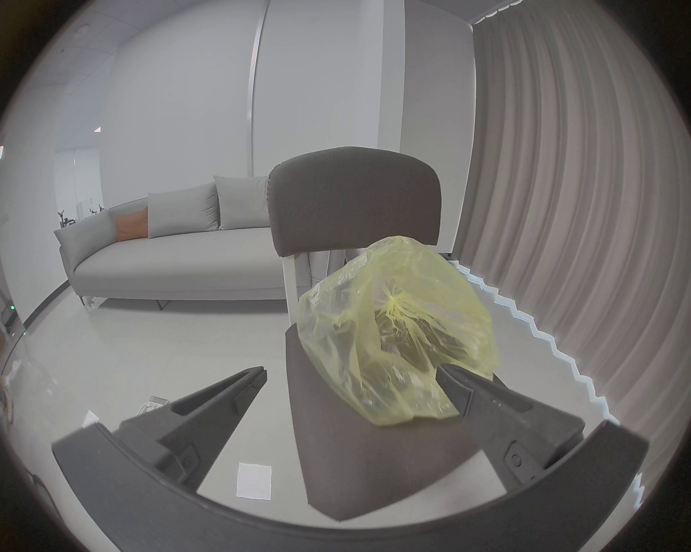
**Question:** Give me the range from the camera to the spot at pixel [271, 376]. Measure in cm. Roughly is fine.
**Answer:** 72 cm or so.

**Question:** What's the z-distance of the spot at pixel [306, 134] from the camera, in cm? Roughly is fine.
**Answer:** Roughly 123 cm from the viewpoint.

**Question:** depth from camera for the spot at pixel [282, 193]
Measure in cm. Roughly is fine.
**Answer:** Estimated at 30 cm.

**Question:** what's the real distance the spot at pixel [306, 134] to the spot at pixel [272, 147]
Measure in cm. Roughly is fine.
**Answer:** About 29 cm.

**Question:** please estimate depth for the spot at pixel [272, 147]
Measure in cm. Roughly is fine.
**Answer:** Maybe 124 cm.

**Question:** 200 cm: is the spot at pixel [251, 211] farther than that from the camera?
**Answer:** No.

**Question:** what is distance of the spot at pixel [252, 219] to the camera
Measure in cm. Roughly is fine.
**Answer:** It's roughly 119 cm from the lens.

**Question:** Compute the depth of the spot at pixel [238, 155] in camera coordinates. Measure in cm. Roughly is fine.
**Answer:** Depth: 121 cm.

